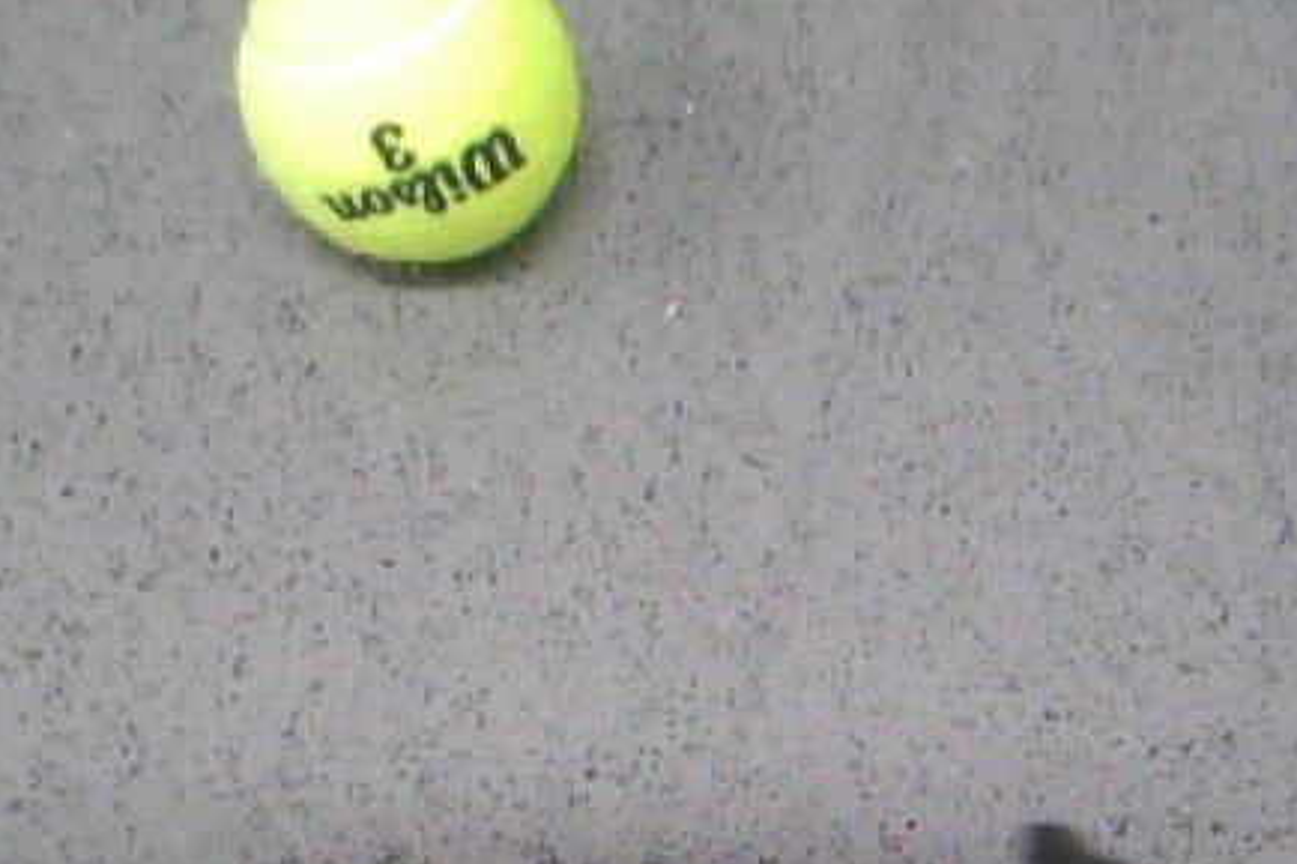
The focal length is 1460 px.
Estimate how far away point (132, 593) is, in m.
0.286
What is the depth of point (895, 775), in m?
0.285
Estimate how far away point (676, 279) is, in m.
0.330
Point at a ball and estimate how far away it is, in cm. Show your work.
Location: (407, 97)
Edge pixels: (243, 116), (578, 116)
Size in pixels = 578 - 243 = 335 px
Actual size: about 6.5 cm
Distance = focal length * actual size / size in pixels = 1460 * 6.5 / 335 = 28.3 cm
